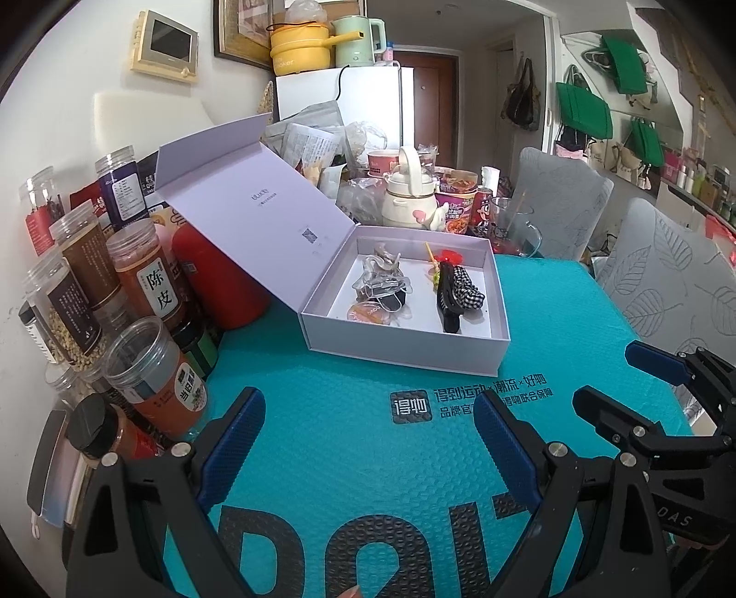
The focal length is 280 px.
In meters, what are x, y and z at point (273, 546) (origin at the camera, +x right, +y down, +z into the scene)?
(-0.076, 0.192, 0.162)

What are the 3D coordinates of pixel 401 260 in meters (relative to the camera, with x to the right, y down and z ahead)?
(0.060, -0.086, 0.465)

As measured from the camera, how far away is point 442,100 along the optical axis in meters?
2.887

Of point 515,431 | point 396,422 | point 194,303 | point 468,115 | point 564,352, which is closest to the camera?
point 515,431

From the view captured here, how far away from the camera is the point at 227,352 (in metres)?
0.335

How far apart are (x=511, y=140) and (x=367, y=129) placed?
2.132m

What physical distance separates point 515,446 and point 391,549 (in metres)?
0.172

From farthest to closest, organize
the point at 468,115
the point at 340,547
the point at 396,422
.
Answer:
the point at 468,115
the point at 396,422
the point at 340,547

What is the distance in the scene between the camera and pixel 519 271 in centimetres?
43.0

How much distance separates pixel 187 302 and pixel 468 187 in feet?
1.806

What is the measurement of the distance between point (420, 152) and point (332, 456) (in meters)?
0.836

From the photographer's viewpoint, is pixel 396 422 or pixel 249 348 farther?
pixel 249 348

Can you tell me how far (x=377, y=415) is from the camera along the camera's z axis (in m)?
0.264

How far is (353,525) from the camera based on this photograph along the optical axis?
180 millimetres

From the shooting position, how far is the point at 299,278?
1.038ft

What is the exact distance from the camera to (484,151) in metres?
2.687

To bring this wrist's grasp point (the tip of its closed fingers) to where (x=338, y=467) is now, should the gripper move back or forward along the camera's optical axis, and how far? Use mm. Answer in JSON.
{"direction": "forward", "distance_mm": 92}

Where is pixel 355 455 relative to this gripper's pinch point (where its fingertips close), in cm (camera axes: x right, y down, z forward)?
(-0.9, 9.5, 10.1)

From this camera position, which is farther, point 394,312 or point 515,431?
point 394,312

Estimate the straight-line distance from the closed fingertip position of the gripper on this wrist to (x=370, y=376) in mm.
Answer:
174

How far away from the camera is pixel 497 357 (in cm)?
27.0

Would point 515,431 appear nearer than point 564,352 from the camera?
Yes

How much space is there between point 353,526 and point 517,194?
3.530 feet

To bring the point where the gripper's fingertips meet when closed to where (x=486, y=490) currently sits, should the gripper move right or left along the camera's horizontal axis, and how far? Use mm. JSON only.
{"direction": "right", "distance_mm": 105}

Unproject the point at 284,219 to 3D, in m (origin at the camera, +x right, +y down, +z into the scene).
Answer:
(-0.105, -0.119, 0.340)

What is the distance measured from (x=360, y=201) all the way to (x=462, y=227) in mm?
238

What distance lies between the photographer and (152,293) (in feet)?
0.740
